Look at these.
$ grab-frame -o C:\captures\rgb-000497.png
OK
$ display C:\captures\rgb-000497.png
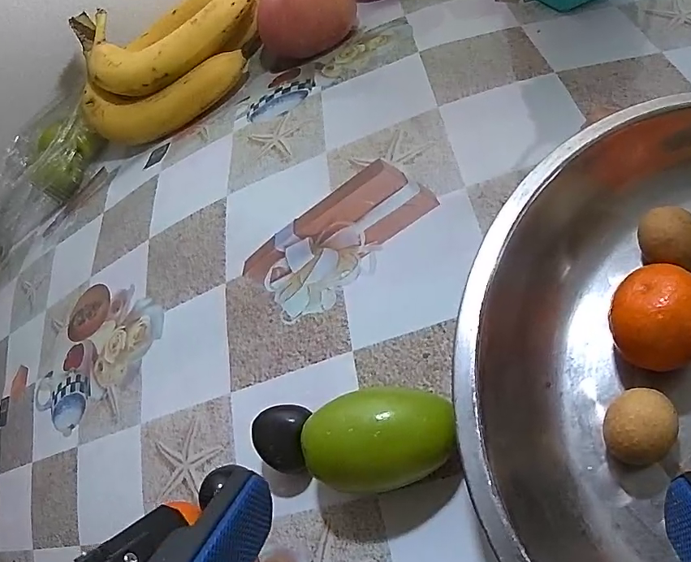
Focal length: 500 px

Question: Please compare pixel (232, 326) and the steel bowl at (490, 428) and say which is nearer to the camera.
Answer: The steel bowl at (490, 428) is closer.

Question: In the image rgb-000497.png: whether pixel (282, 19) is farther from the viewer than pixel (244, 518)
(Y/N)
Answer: Y.

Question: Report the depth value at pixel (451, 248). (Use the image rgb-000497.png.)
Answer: Maybe 213 millimetres.

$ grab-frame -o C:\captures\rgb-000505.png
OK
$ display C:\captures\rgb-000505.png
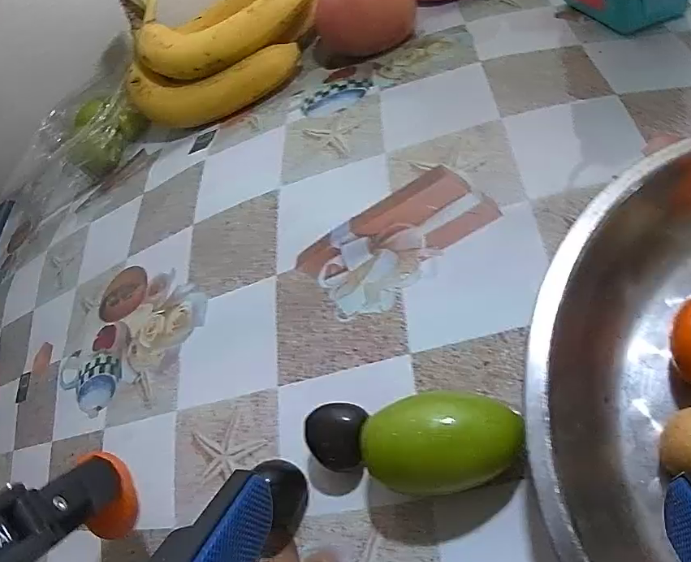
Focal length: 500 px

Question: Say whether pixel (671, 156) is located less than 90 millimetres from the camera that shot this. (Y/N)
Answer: N.

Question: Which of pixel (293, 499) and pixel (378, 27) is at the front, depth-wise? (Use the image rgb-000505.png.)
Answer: That's pixel (293, 499).

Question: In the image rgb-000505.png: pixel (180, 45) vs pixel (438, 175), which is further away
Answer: Pixel (180, 45) is more distant.

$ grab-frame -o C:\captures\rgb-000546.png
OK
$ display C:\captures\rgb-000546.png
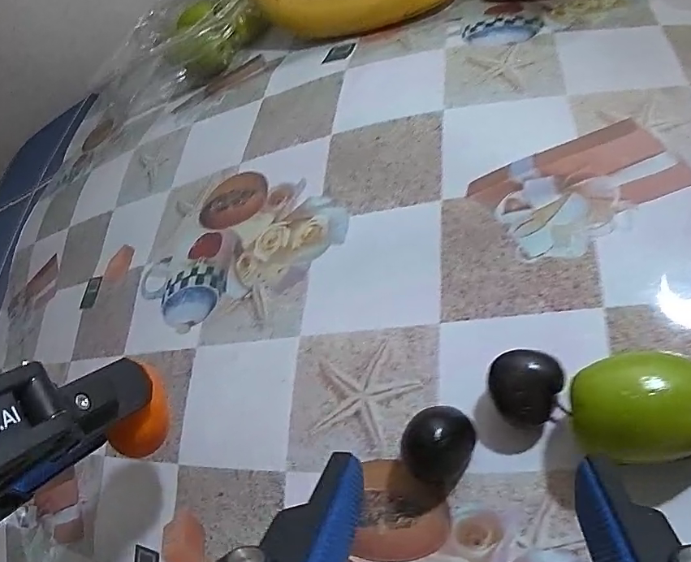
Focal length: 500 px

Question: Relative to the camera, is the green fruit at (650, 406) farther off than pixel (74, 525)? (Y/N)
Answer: N.

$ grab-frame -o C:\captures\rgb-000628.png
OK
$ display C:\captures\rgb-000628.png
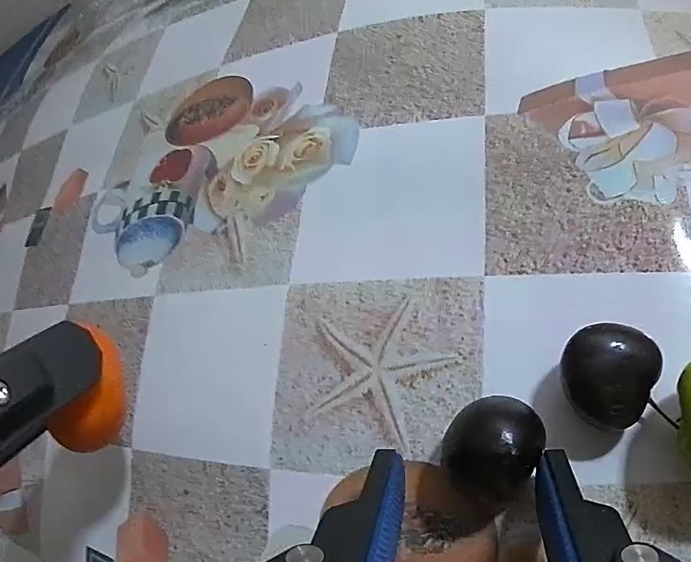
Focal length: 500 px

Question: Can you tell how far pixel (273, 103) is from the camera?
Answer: It's 211 millimetres away.

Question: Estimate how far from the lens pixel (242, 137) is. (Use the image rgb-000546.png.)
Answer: Its depth is about 329 millimetres.

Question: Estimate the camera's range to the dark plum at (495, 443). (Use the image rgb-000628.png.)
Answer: 105 millimetres or so.

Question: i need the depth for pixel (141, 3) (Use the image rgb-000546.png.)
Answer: The depth is 483 millimetres.

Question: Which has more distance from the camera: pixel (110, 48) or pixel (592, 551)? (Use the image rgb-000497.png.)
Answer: Pixel (110, 48) is the farther one.

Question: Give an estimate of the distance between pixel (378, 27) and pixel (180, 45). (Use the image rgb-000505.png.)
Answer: They're about 159 millimetres apart.

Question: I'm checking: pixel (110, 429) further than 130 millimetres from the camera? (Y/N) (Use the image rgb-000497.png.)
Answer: Y.

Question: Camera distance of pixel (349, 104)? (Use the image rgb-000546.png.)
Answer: Maybe 293 millimetres.

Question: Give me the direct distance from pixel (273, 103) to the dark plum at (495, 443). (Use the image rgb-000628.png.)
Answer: Approximately 171 millimetres.

